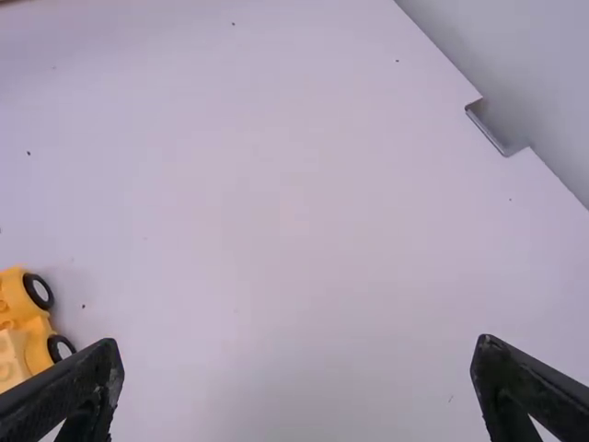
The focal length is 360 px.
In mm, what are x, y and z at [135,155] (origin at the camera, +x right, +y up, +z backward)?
(-135, 59, -304)

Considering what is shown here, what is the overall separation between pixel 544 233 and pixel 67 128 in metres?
0.419

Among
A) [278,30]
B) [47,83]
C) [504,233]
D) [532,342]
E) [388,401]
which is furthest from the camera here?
[278,30]

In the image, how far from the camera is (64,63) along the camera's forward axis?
33.6 cm

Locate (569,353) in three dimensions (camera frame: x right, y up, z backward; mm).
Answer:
(204, -95, -267)

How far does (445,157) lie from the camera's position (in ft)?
1.075

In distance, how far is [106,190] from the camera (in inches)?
11.41

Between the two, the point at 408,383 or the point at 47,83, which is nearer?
the point at 408,383

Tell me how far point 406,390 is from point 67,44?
0.426 metres

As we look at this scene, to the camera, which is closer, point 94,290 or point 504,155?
point 94,290

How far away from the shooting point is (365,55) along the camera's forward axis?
369mm

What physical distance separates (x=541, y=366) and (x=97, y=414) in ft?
0.324

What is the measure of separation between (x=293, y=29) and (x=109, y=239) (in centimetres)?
27.6

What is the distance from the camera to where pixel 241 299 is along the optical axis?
26.4 cm

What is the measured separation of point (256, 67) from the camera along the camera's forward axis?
35.1 centimetres

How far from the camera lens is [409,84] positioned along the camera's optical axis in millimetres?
359

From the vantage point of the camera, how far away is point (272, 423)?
23.5 cm
